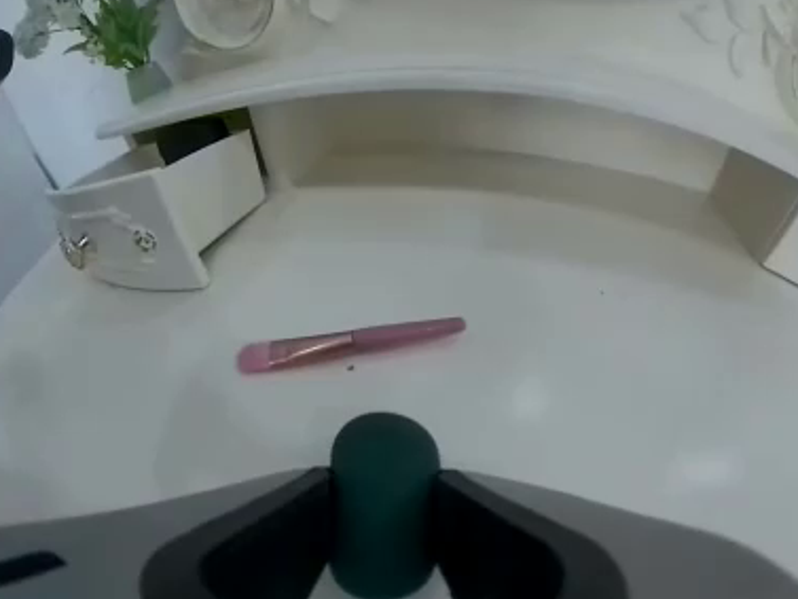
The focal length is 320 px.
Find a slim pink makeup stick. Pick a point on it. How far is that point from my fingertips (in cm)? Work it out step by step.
Where the fingertips would meet: pixel (360, 462), depth ~ 10.7 cm
Slim pink makeup stick: pixel (314, 348), depth ~ 14.2 cm
Ahead = object depth - fingertip depth = 14.2 - 10.7 = 3.5 cm
Right of the fingertips ~ -2.3 cm
Down from the fingertips ~ -3.7 cm
Distance = sqrt(ahead**2 + right**2 + down**2) = sqrt(3.5**2 + (-2.3)**2 + (-3.7)**2) = 5.6 cm
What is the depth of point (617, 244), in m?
0.18
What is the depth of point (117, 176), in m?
0.22
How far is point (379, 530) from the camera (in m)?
0.09
